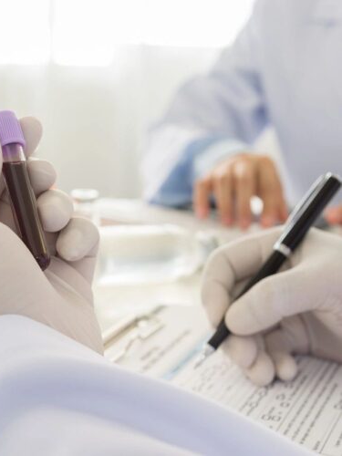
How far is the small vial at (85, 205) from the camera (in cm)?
98.8
